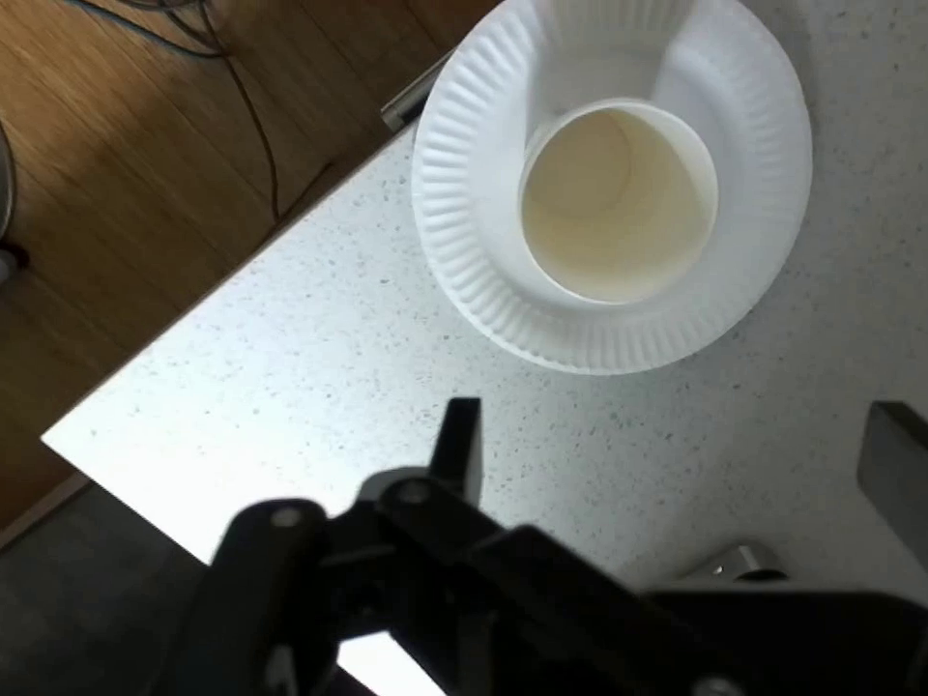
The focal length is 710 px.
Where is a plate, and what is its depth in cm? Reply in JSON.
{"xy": [559, 54], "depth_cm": 37.3}
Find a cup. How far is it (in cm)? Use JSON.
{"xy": [620, 172], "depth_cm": 40.0}
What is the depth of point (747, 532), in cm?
53.2
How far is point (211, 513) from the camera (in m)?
0.467
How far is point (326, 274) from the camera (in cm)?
40.9
